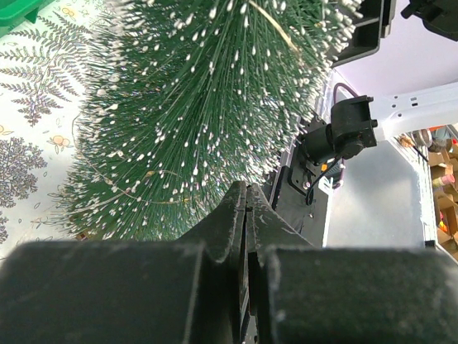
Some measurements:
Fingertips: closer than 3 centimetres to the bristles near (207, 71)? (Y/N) N
